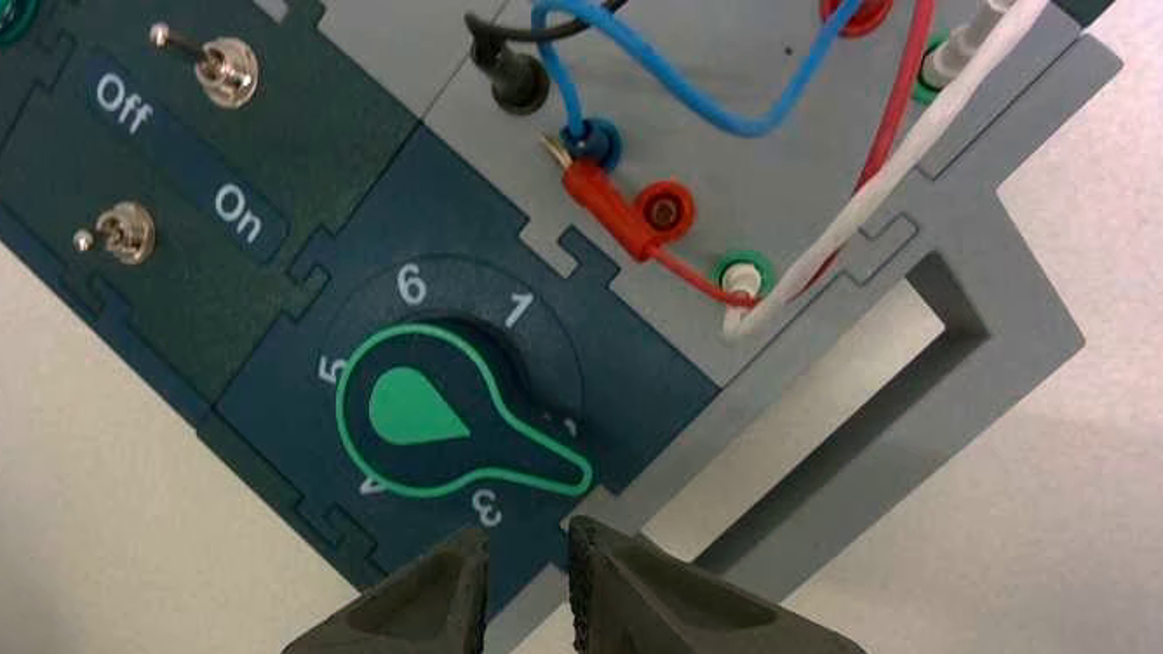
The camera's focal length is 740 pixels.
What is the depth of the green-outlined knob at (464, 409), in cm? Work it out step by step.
Actual span: about 3.9 cm
Edge pixels: (463, 332), (465, 485)
Span in the image = sqrt((465 - 463)^2 + (485 - 332)^2) = 153 px
Depth = focal length * actual span / span in the image = 740 * 3.9 / 153 = 18.9 cm
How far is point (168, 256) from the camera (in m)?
0.217
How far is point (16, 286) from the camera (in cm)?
34.5
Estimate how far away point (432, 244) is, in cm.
19.5
